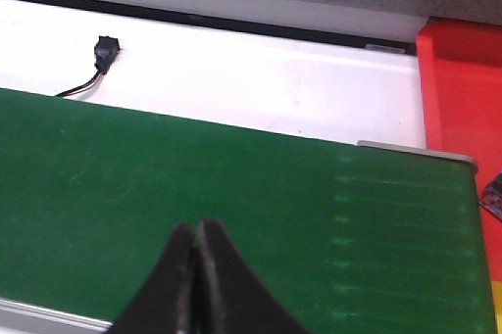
- end effector lateral offset to the red tray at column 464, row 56: 256 millimeters to the right
- offset from gripper axis to the yellow strip: 200 millimeters to the right, 141 millimeters down
